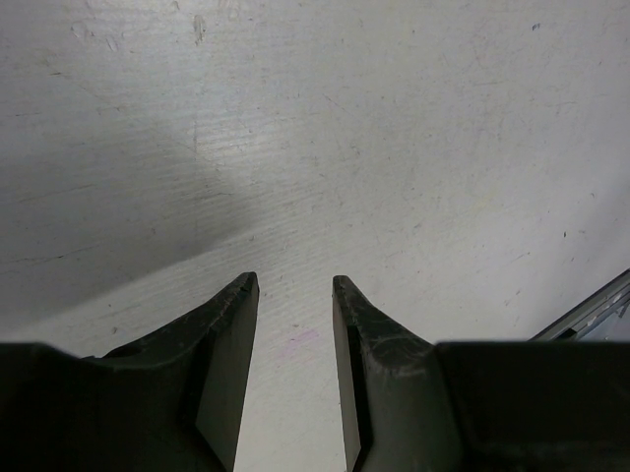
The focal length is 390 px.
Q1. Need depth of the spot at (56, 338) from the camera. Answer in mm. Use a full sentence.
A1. The distance from the camera to the spot at (56, 338) is 144 mm.

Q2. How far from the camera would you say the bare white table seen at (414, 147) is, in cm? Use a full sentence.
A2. In camera coordinates, the bare white table seen at (414, 147) has a depth of 20.5 cm.

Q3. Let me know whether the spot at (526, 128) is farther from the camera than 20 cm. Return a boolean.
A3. True

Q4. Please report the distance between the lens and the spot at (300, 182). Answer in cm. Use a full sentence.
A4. The spot at (300, 182) lies at roughly 17.5 cm from the camera.

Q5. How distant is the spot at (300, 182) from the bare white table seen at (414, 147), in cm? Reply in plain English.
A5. Straight-line distance, the bare white table seen at (414, 147) to the spot at (300, 182): 7.1 cm.

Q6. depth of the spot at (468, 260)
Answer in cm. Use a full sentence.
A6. The range from the camera to the spot at (468, 260) is 29.2 cm.

